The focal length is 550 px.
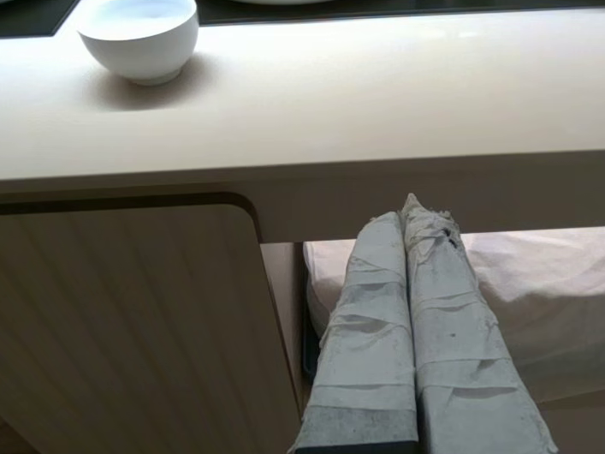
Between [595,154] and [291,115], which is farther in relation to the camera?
[291,115]

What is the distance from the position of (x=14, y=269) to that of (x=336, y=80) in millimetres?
360

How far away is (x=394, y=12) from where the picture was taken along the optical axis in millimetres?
647

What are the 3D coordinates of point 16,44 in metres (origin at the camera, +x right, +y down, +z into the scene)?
(-0.317, -0.204, 0.664)

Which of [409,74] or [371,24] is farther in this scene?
[371,24]

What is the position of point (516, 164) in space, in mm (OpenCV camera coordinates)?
(177, -52, 441)

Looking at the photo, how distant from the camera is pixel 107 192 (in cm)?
49.8

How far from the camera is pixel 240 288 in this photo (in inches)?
22.25

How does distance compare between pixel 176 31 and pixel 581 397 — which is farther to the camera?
pixel 581 397

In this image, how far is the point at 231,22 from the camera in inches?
26.00

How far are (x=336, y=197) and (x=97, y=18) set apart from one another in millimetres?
301

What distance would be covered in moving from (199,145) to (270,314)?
20.4 cm

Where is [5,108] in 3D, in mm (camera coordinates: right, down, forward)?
(-280, -112, 561)

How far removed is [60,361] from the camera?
67.1cm

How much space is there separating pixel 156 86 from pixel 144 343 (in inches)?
11.13

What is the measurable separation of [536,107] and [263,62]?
10.86 inches

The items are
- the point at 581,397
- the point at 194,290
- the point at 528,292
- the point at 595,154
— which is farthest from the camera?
the point at 581,397

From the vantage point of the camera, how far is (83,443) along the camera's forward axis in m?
0.820

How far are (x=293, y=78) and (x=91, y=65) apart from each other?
21.9 cm

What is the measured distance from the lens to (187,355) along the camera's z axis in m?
0.653

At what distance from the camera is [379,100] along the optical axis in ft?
1.680

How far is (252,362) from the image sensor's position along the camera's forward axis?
0.660 meters

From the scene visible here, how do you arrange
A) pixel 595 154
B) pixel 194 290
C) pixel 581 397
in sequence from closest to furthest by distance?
pixel 595 154 < pixel 194 290 < pixel 581 397
